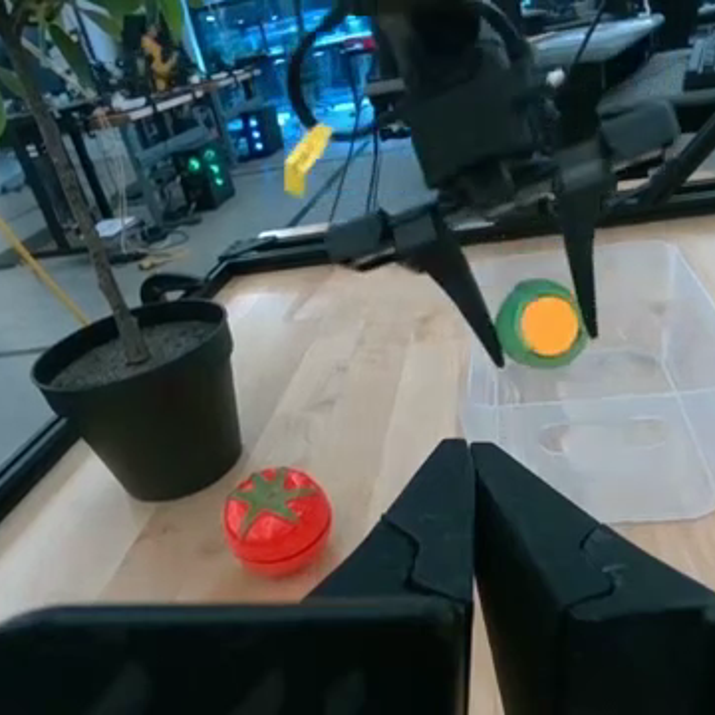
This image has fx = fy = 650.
(1) Estimate how far the red tomato sits to the left or right of the gripper tips.
Solution: 8.0 centimetres left
(2) Along the approach axis, how far is the red tomato ahead of the jaws?
Solution: 17.8 centimetres
(3) Operator question: is the potted plant on the right of the gripper? (Y/N)
Solution: N
(4) How far must I push the gripper forward so the fingertips line up with the dark pot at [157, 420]?
Solution: 24.3 centimetres
